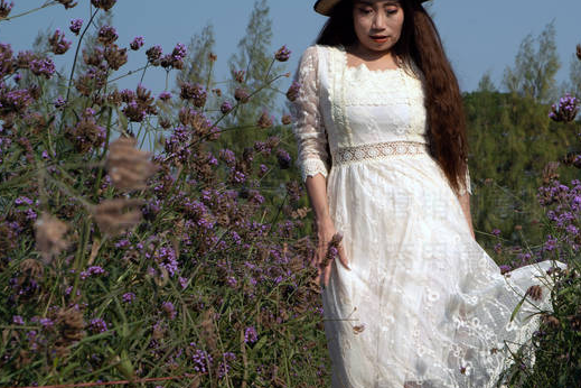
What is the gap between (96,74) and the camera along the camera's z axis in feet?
10.5

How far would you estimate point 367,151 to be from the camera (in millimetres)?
3704

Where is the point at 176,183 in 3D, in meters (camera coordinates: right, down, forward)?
(-0.37, -0.03, 3.14)

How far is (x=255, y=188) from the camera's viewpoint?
425 centimetres

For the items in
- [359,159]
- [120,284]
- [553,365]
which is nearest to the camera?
[120,284]

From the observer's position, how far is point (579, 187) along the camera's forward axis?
3939mm

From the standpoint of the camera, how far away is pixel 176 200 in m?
3.13

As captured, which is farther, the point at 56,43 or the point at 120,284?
the point at 56,43

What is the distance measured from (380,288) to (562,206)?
89 cm

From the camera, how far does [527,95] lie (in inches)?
438

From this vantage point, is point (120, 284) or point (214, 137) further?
point (214, 137)

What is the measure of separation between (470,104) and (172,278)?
776 cm

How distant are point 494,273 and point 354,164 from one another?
689 millimetres

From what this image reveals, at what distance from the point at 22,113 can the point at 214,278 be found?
876 mm

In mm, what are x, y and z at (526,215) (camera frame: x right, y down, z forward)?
(1958, 179, 7749)

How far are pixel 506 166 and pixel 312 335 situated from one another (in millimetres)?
6065

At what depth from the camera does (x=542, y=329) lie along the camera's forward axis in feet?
9.70

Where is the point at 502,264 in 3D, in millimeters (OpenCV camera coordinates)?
(1511, 499, 6680)

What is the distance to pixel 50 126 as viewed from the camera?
9.83 ft

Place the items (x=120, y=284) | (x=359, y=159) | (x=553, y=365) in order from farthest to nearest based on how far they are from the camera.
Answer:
1. (x=359, y=159)
2. (x=553, y=365)
3. (x=120, y=284)

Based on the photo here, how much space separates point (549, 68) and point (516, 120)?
123 inches

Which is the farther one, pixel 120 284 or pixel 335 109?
pixel 335 109

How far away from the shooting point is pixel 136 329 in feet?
8.86
